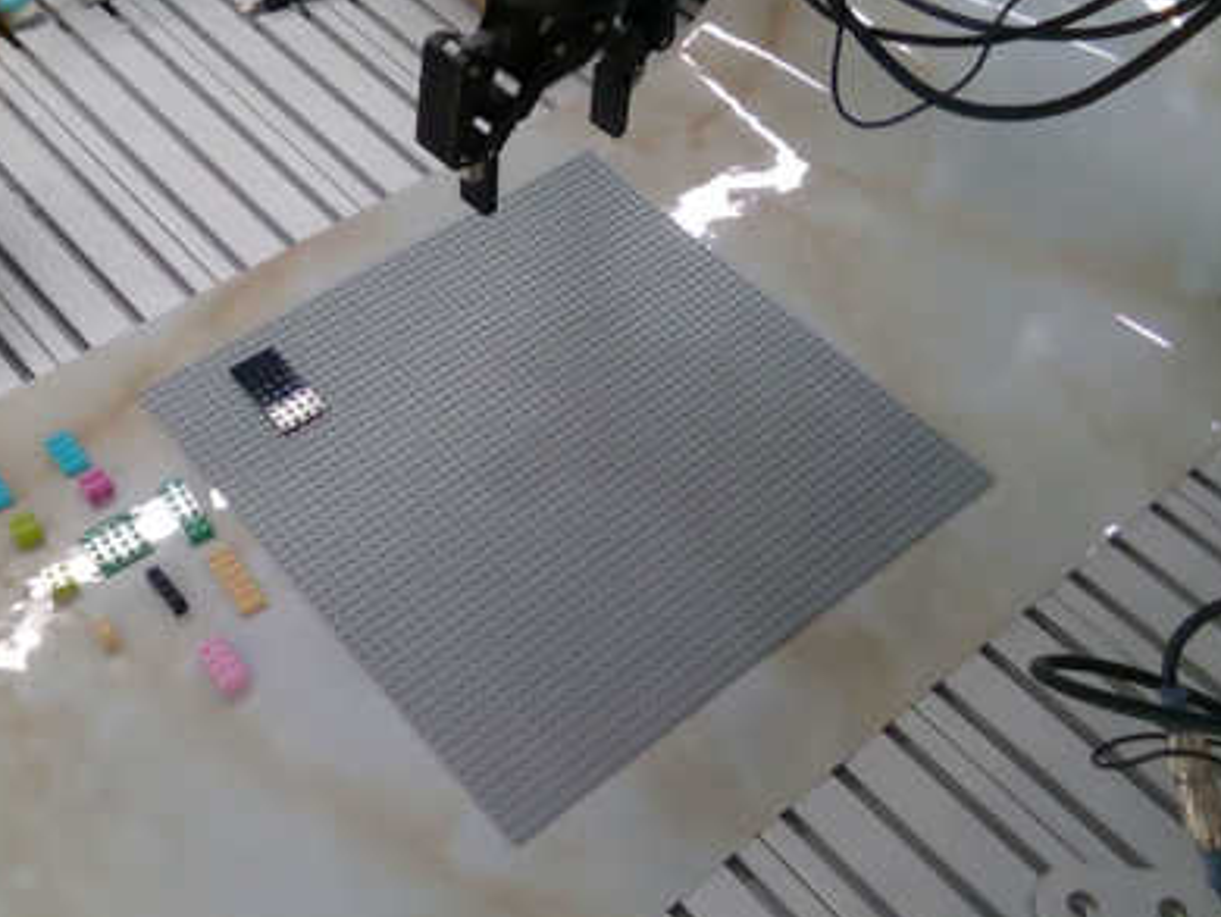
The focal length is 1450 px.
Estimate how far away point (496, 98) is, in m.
0.674
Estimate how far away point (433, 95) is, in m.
0.656
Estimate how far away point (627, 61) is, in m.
0.717
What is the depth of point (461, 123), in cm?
65.7
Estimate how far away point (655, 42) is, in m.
0.725
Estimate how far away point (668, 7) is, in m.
0.712
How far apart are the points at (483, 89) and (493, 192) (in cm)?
5.4
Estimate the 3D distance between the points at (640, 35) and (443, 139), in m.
0.128
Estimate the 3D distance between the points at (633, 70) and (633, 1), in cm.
3.4
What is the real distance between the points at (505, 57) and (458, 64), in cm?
3.2
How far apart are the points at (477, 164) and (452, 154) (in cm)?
2.9
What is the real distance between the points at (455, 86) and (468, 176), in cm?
6.7
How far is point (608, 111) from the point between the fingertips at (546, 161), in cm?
4.4
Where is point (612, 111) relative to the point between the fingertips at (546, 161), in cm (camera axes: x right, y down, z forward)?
3.4, -2.7, 0.6
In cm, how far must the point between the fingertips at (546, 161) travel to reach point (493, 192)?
4.8
